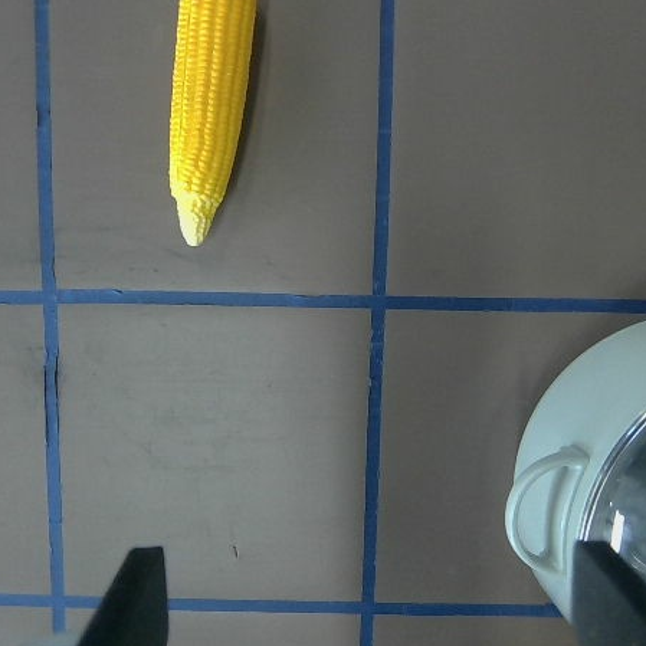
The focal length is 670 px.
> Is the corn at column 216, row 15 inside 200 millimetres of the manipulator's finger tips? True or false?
False.
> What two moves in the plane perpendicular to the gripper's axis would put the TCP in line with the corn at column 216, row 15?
Left by 73 millimetres, up by 221 millimetres.
